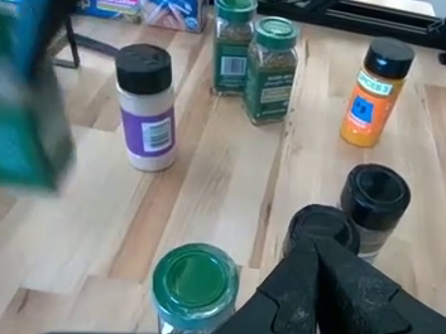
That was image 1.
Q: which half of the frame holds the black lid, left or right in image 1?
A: left
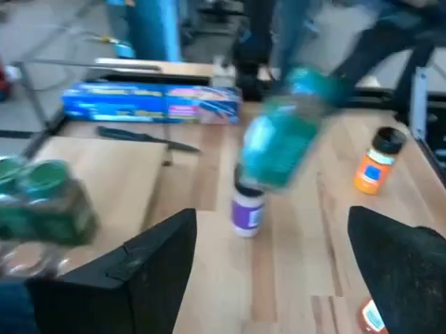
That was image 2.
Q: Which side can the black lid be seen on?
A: right
